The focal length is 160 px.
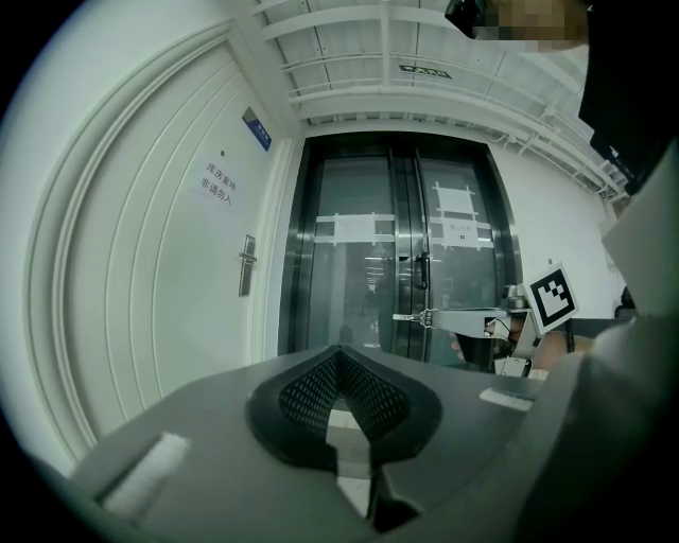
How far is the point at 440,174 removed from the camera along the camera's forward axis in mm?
1165

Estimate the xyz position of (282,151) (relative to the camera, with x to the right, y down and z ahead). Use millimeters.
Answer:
(-411, -856, 981)

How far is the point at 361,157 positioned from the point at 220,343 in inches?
69.28

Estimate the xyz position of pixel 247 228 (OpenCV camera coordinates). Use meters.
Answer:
(-0.497, -0.216, 0.791)

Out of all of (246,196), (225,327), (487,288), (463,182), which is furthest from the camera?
(463,182)

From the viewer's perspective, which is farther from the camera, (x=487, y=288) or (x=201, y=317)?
(x=487, y=288)

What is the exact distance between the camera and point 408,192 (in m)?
1.180

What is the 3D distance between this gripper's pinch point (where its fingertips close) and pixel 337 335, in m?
1.116

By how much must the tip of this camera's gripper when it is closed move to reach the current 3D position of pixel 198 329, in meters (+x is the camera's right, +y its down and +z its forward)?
(-0.580, 0.197, 0.396)

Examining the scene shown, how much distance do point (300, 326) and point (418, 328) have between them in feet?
2.863

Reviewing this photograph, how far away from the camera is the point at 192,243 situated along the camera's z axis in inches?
19.01

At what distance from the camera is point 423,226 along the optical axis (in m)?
1.108

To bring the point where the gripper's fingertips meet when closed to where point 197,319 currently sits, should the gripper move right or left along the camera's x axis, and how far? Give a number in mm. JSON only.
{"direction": "left", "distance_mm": 578}

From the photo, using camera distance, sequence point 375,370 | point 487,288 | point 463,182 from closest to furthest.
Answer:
point 375,370 < point 487,288 < point 463,182

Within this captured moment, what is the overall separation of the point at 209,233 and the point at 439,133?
2006mm

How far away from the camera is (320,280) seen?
1212 mm

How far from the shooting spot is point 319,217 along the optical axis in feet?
4.242

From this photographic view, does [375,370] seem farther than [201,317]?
No

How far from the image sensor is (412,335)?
103.5 centimetres

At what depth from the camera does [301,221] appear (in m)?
1.236

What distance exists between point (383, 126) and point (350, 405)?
1.905 meters

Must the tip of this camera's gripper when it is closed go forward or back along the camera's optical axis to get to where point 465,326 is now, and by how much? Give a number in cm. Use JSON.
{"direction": "forward", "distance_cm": 5.9}

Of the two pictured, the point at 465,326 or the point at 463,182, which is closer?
the point at 465,326

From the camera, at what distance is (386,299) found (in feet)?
3.632

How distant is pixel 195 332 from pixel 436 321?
2.596ft

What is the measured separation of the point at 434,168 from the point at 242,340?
77.07 inches

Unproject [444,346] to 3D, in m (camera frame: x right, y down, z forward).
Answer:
(0.767, 0.573, 0.980)
